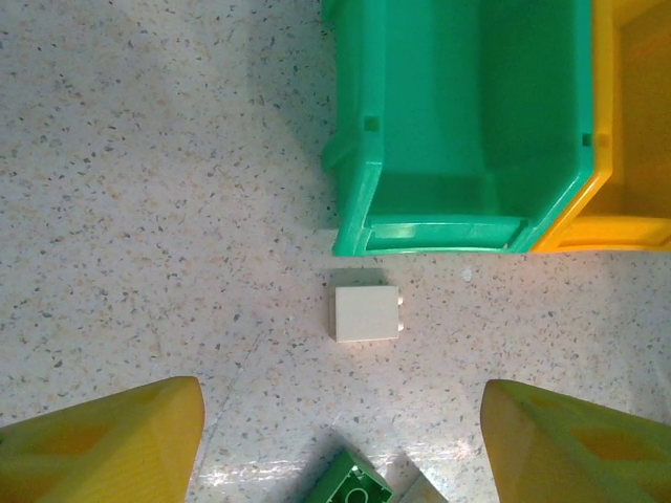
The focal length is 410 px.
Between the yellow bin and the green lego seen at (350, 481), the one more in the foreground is the green lego.
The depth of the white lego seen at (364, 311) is 9 inches.
